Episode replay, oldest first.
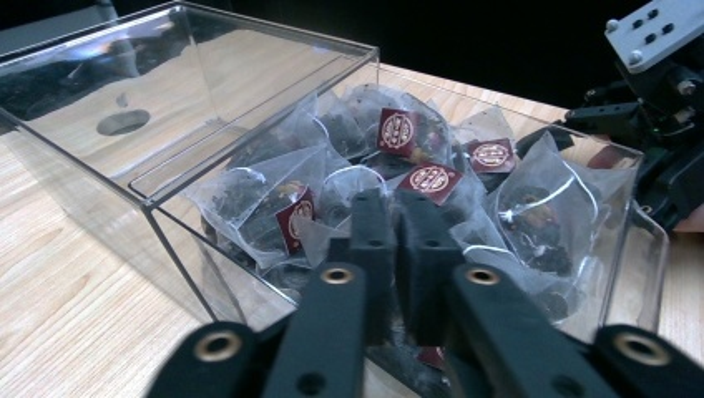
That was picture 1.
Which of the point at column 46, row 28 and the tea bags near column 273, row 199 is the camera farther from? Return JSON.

{"value": "point at column 46, row 28"}

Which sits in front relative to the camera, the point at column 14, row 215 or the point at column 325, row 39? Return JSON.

{"value": "point at column 325, row 39"}

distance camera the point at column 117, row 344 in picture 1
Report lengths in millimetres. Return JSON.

{"value_mm": 202}

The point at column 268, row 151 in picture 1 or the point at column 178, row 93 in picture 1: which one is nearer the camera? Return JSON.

{"value": "point at column 268, row 151 in picture 1"}

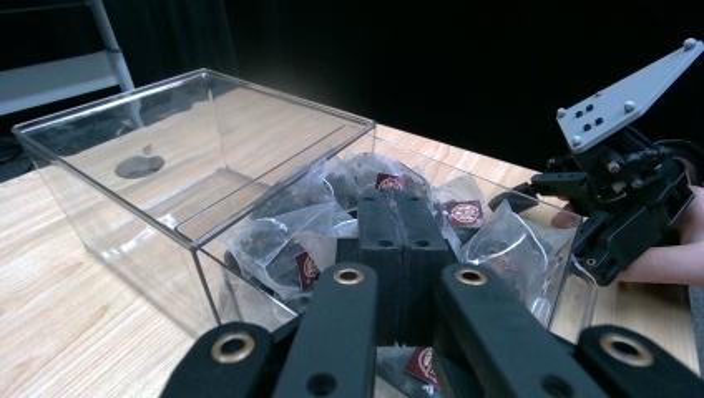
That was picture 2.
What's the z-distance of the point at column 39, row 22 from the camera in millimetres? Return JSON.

{"value_mm": 1427}

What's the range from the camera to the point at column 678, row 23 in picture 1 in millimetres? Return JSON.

{"value_mm": 173}

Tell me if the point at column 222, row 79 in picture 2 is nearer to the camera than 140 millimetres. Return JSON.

{"value": false}

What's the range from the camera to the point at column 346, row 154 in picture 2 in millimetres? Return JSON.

{"value_mm": 233}

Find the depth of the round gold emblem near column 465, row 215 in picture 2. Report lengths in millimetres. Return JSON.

{"value_mm": 216}

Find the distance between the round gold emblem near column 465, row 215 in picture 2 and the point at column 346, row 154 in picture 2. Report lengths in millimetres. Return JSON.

{"value_mm": 83}

